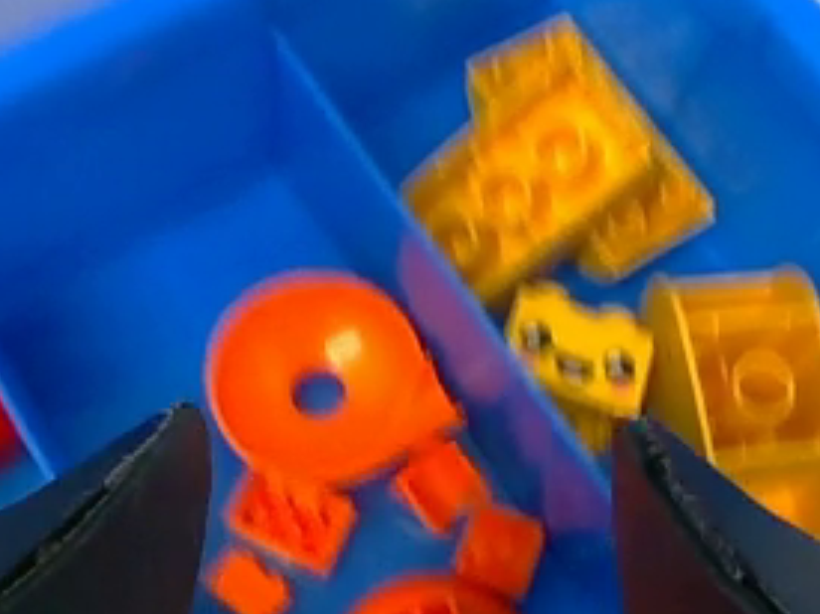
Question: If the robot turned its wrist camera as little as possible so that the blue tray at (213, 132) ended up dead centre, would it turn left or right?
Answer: left

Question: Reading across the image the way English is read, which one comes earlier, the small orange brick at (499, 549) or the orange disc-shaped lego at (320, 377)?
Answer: the orange disc-shaped lego

